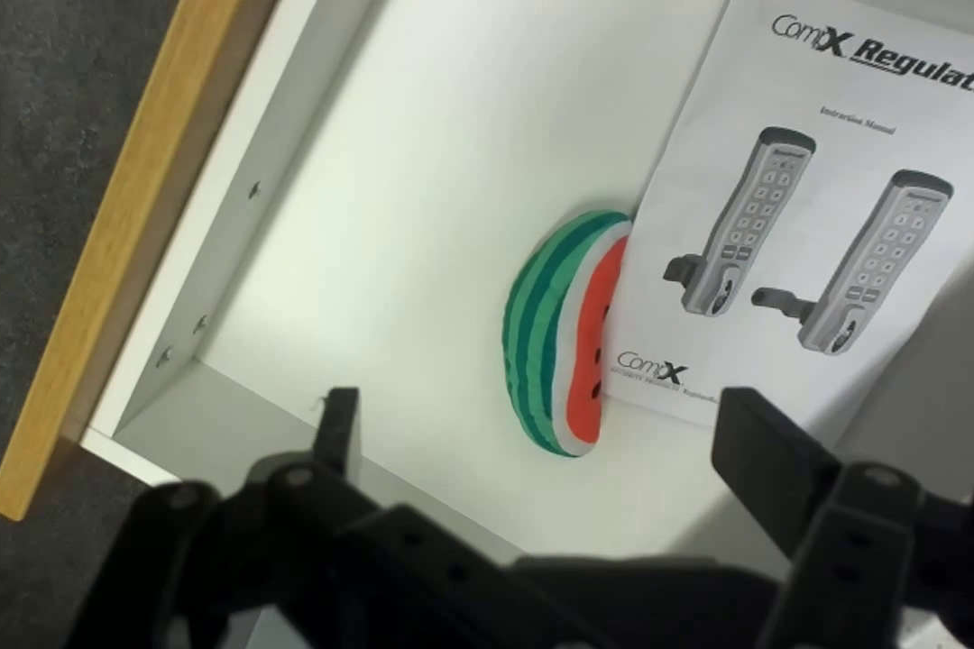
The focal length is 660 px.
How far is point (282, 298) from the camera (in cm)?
38.2
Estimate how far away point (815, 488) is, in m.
0.12
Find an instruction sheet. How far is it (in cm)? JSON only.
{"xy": [807, 228], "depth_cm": 31.8}
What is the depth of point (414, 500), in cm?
41.9
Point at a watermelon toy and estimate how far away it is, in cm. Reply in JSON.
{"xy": [567, 278], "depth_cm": 30.1}
